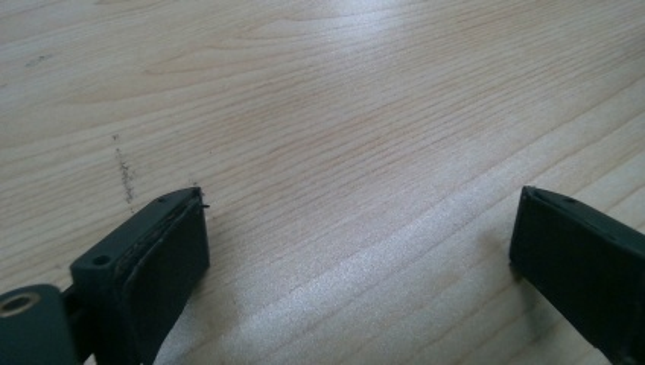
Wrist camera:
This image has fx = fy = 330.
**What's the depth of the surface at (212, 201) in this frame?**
4.2 in

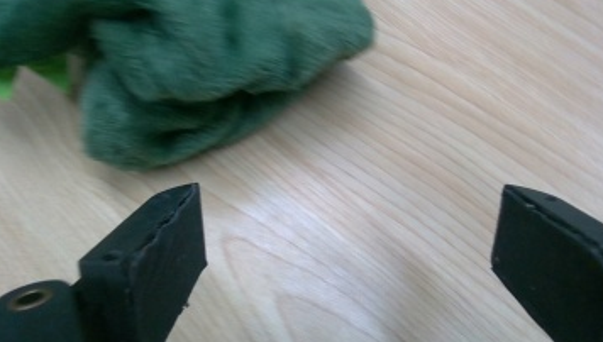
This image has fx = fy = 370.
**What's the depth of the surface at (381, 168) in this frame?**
5.8 in

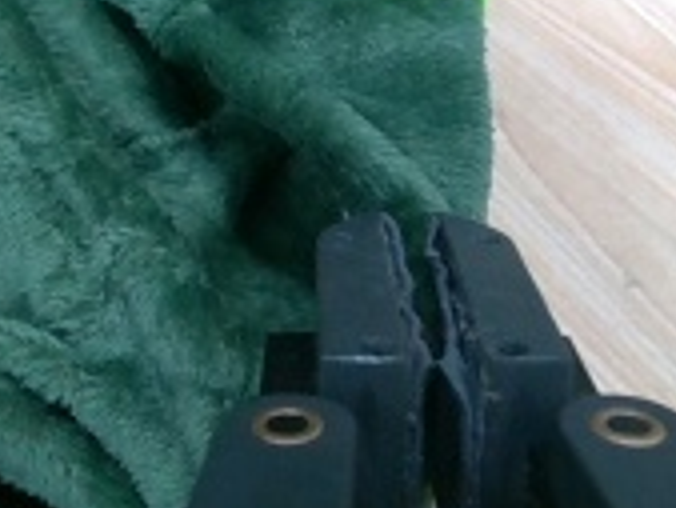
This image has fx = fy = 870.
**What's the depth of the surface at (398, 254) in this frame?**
3.7 in

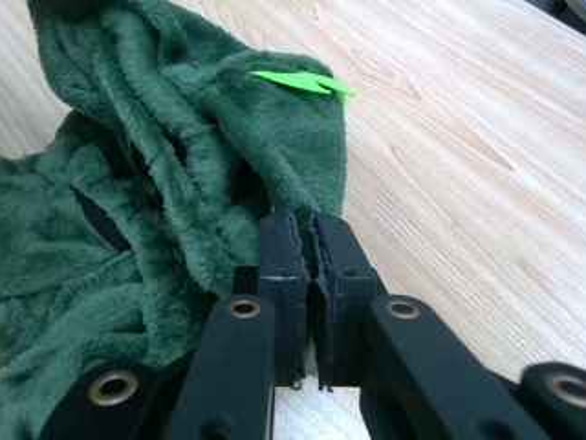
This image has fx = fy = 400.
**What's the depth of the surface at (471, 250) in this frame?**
8.3 in

